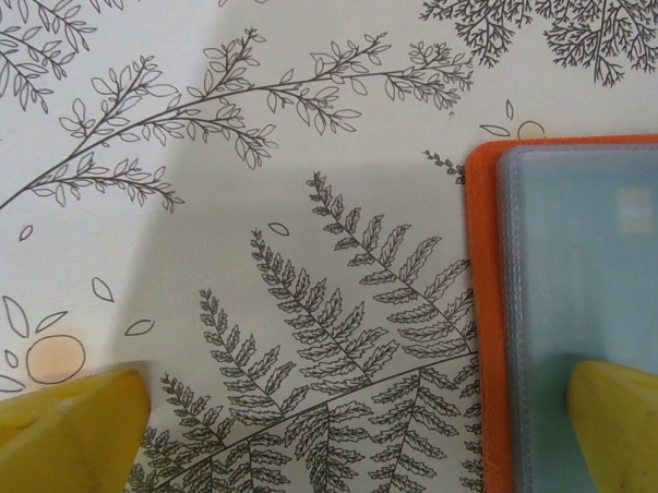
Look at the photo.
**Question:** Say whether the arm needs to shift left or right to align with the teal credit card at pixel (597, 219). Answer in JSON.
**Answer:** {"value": "right"}

